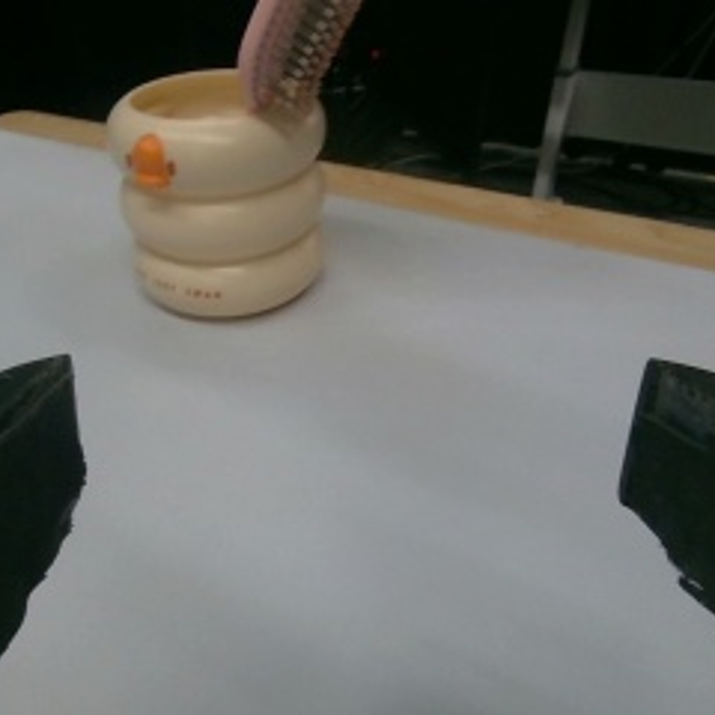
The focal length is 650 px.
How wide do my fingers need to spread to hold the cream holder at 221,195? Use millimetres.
Roughly 93 mm.
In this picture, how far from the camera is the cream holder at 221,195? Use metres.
Depth: 0.282 m.
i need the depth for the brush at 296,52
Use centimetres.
Looks like 24.8 cm.
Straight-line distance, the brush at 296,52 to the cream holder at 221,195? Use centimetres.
Approximately 6.6 cm.
